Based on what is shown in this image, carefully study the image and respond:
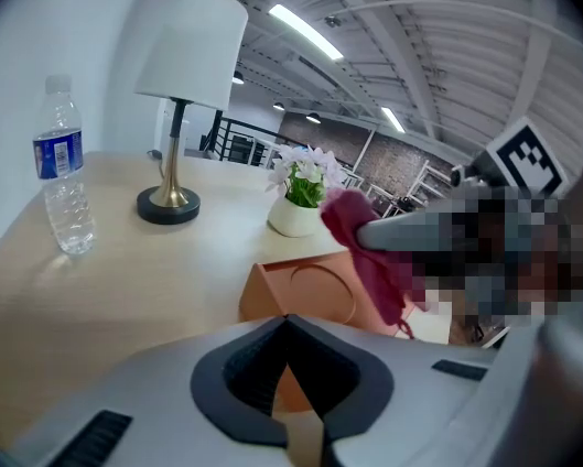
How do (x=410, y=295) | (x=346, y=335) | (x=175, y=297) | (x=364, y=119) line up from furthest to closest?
1. (x=364, y=119)
2. (x=175, y=297)
3. (x=410, y=295)
4. (x=346, y=335)

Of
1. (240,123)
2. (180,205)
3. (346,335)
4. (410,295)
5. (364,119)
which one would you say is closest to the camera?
(346,335)

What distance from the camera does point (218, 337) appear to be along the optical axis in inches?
2.68

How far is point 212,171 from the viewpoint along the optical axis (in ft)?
1.830

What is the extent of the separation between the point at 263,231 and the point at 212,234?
11.5 cm

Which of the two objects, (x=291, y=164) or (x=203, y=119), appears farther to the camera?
(x=203, y=119)

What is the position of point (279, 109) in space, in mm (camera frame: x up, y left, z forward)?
(4675, 412, 5410)

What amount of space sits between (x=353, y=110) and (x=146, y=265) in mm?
6082

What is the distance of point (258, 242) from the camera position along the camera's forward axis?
12.86 inches

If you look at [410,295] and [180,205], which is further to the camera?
[180,205]

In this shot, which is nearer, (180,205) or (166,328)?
(166,328)

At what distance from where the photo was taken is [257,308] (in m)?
0.161

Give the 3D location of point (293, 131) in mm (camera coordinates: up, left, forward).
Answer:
(3979, -115, 5905)

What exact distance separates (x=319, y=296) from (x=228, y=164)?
2.371ft

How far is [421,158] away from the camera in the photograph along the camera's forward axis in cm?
369.6

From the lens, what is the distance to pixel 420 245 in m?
0.111

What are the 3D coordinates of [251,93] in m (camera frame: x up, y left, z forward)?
(4.636, 1.251, 4.422)

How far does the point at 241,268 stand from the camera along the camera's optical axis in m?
0.257

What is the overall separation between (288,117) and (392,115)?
4.335 m

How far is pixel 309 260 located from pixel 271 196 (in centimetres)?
39.0

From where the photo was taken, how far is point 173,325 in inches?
5.64

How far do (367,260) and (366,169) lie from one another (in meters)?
5.466

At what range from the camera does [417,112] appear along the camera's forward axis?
267.2 centimetres
